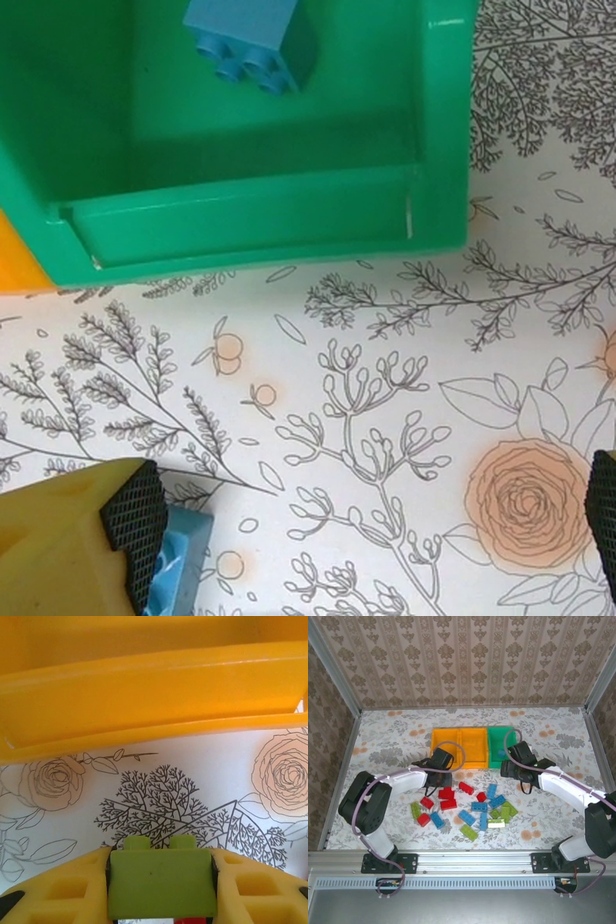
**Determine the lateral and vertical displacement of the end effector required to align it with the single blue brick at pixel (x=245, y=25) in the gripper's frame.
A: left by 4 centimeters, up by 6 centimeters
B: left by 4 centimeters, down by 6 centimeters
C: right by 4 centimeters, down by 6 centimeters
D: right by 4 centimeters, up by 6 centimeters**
A

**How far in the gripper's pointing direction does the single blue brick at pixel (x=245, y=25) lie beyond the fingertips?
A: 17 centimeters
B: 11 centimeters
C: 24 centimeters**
B

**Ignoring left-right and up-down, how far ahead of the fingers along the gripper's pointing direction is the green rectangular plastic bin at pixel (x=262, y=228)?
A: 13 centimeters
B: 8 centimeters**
B

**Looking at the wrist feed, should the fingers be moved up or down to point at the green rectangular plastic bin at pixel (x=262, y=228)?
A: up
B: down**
A

